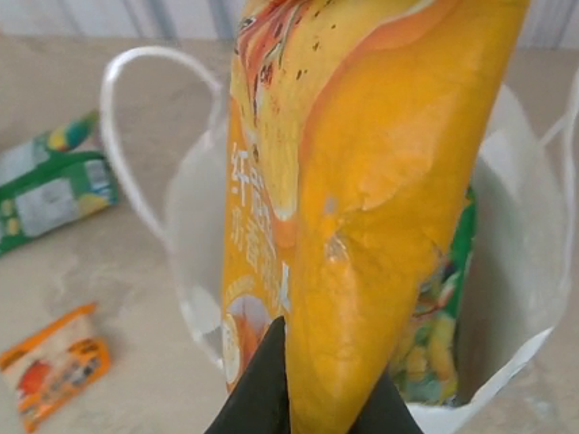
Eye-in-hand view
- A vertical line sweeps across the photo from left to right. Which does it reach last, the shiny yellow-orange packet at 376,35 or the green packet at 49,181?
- The shiny yellow-orange packet
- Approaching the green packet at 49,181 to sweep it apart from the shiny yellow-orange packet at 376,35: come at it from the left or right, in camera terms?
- Right
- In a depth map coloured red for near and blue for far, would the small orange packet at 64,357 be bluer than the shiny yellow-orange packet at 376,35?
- Yes
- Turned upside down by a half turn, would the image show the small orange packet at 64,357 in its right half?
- Yes
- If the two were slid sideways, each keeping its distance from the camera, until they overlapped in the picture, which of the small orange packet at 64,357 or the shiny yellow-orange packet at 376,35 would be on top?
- The shiny yellow-orange packet
